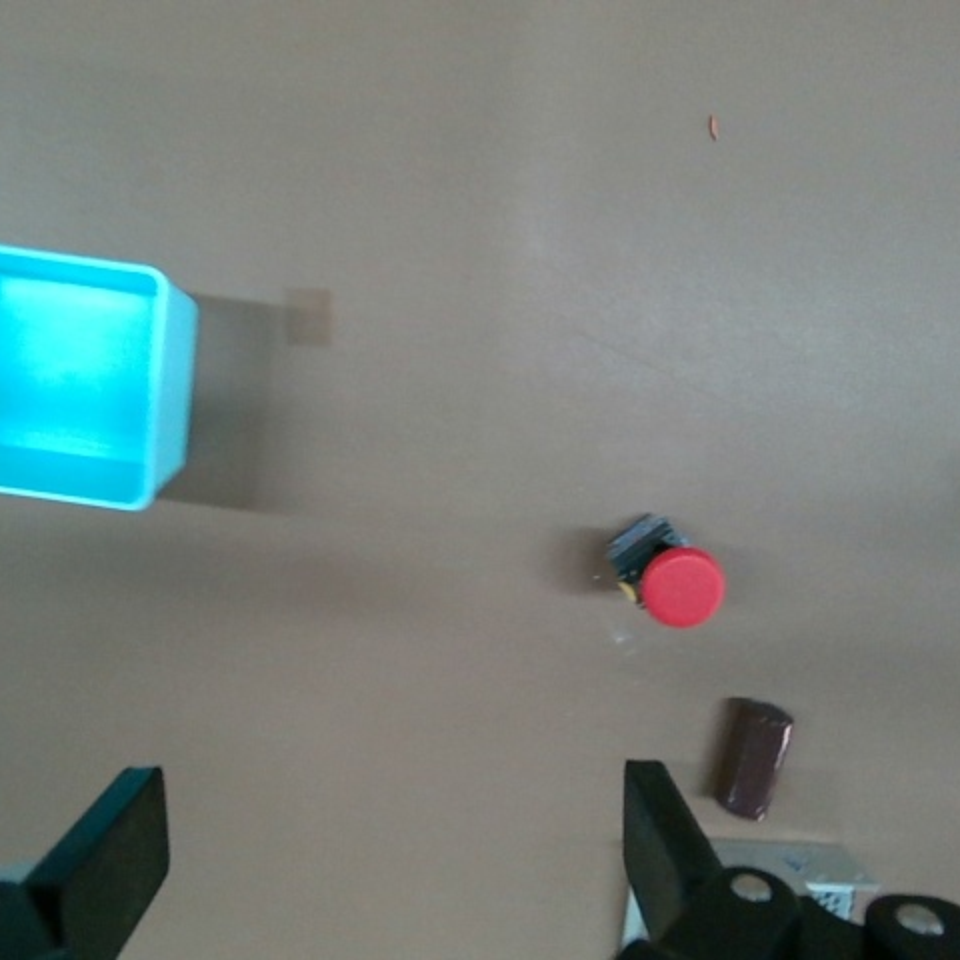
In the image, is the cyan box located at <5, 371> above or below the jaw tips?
Above

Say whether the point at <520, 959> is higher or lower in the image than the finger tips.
Lower

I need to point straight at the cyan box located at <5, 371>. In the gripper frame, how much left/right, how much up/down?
223 millimeters to the left, then 103 millimeters up

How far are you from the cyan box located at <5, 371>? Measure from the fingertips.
Roughly 350 millimeters

